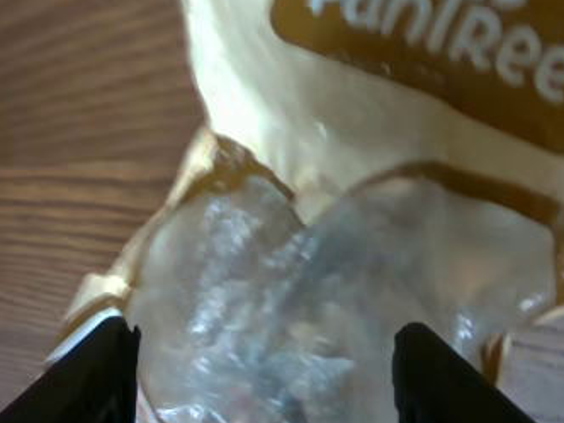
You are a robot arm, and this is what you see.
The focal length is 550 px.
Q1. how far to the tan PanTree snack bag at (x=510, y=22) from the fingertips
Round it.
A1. 7 cm

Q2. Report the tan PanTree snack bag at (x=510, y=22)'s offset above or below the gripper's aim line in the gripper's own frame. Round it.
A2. up 5 cm

